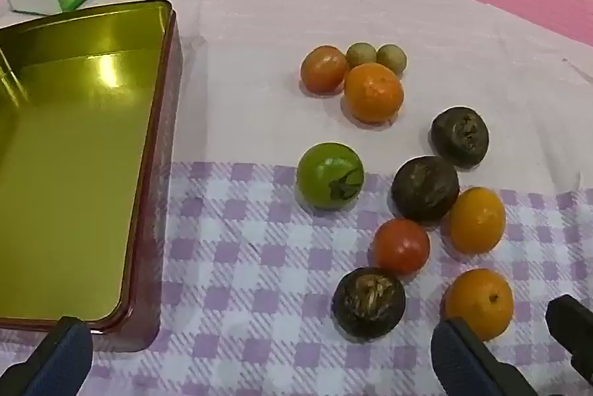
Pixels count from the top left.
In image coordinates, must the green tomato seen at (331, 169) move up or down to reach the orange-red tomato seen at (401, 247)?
Down
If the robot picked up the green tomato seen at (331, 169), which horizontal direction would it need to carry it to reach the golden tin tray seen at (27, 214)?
Left
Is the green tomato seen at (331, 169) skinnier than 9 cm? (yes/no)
Yes
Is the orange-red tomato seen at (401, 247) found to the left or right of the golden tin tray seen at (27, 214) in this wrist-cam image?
Right
